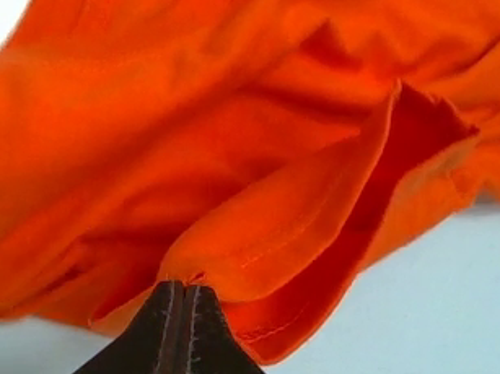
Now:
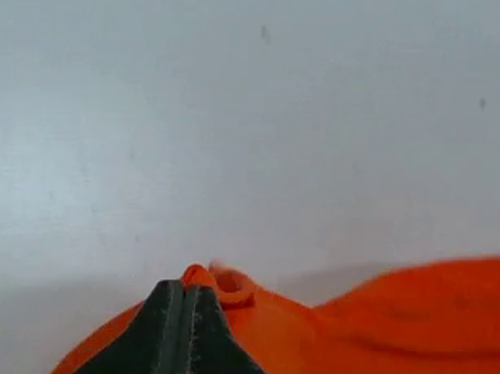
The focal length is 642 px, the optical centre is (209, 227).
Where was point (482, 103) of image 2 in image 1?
out of view
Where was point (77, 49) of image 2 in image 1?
out of view
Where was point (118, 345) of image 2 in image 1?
on the gripper
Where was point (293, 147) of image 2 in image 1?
out of view
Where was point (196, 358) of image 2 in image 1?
on the gripper
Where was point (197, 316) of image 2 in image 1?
on the gripper
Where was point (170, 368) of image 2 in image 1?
on the gripper
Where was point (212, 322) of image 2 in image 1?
on the gripper
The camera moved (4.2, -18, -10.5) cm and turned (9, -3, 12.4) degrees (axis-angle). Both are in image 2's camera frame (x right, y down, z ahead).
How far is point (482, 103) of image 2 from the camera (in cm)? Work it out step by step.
In image 1: out of view, so can't triangulate
Depth by eye: about 53.0 cm
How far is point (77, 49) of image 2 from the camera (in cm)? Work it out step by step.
In image 1: out of view, so can't triangulate
Depth by eye: about 40.6 cm
